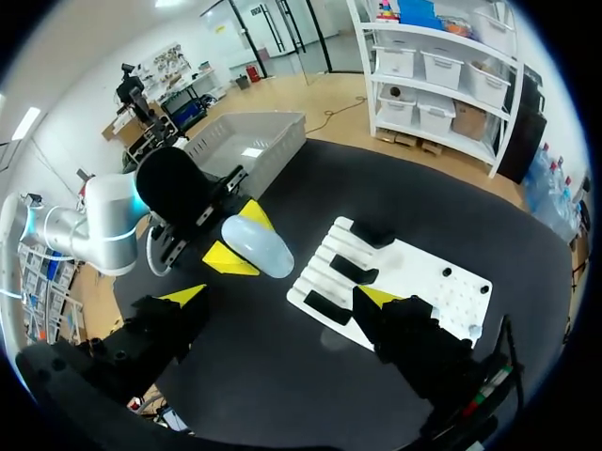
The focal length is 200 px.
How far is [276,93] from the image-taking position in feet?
8.889

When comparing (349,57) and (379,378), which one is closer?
(379,378)

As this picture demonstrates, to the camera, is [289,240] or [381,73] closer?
[289,240]

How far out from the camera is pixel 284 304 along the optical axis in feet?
0.891

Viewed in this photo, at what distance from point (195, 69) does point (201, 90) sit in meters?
0.542

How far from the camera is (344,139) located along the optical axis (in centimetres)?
160.6

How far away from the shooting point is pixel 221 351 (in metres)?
0.251

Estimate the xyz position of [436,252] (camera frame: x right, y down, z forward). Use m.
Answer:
(0.224, 0.050, 0.238)

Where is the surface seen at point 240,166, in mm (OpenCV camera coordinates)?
(-55, -59, 216)

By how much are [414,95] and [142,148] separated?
3.335m

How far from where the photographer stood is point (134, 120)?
1939 millimetres

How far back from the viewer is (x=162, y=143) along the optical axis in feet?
5.685

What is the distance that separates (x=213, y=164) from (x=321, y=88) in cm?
259.3

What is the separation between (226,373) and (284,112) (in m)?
0.558

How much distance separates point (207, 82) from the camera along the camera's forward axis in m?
3.320

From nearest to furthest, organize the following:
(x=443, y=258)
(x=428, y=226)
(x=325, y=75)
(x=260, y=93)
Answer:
(x=443, y=258), (x=428, y=226), (x=325, y=75), (x=260, y=93)

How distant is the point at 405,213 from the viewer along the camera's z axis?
0.949ft

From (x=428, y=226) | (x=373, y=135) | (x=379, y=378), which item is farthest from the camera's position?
(x=373, y=135)

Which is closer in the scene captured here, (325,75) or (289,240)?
(289,240)

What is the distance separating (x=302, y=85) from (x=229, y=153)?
2886 millimetres

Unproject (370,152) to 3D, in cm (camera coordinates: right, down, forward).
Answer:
(17.5, -14.4, 38.8)

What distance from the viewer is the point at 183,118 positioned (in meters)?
2.922

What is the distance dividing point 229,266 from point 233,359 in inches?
8.30
